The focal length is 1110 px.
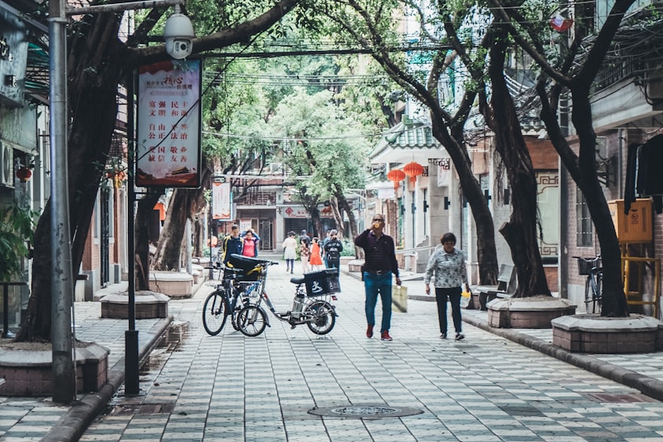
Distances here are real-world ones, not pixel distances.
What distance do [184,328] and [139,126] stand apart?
8.54 metres

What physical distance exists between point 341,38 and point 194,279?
17591 mm

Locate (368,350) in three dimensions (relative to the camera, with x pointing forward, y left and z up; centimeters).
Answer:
(1672, -55, -195)

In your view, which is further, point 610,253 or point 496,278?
point 496,278

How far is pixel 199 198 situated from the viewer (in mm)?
37669

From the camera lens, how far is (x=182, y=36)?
1070 centimetres

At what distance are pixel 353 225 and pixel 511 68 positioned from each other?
3127cm

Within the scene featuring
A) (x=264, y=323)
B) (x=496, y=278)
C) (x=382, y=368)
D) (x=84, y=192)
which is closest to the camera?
(x=84, y=192)

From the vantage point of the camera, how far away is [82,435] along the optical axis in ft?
30.7

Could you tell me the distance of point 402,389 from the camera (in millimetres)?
12154

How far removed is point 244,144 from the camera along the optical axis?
57030 mm

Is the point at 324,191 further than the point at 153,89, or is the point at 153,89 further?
the point at 324,191

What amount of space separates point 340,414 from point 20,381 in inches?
124

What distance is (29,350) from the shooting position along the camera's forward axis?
11.1 meters

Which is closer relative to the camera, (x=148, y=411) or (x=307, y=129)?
(x=148, y=411)

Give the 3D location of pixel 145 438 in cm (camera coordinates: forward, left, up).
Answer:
(918, 153, -180)

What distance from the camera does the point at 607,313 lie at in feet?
50.4

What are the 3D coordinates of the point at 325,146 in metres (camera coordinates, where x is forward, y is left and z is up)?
(57.94, 0.31, 3.87)

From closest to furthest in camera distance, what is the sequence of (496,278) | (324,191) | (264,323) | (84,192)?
(84,192) → (264,323) → (496,278) → (324,191)

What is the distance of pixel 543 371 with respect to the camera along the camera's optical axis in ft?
45.5

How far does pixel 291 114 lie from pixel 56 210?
1889 inches

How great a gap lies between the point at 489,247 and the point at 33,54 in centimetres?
1123

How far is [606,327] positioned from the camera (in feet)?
49.0
